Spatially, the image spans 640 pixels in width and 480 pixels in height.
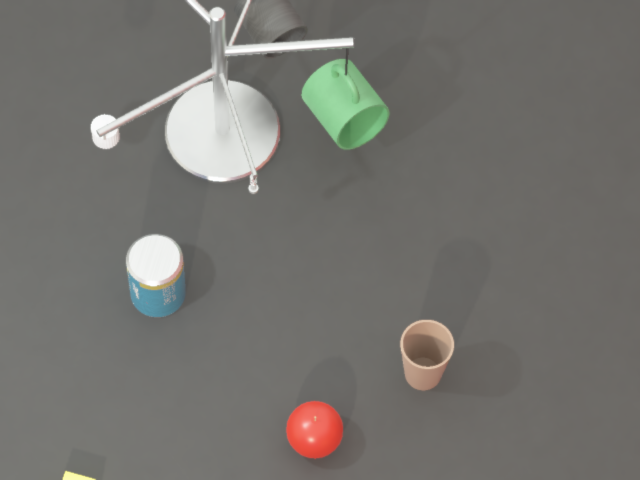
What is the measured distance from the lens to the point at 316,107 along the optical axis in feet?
10.34

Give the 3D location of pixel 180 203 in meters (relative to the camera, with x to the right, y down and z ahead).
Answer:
(-0.190, -0.050, 3.214)

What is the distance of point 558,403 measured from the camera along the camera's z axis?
309.5cm

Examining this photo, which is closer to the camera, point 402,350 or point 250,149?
point 402,350

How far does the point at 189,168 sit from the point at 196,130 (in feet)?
0.20

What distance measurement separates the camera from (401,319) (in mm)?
3144

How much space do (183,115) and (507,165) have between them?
453mm

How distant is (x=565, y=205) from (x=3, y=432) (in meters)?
0.82

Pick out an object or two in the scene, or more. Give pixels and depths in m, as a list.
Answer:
- cup (425, 353): 3.106 m

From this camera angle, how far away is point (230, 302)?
3.15 metres

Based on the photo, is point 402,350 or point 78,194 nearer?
point 402,350

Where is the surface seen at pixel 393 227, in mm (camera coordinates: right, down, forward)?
(100, -17, 3203)

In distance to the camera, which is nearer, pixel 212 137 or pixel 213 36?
pixel 213 36

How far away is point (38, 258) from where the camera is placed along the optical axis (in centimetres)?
317.4

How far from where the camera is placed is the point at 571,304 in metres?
3.16

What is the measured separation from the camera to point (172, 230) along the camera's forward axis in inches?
125.82

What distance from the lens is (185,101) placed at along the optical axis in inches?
128.63

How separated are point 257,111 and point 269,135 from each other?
0.04m
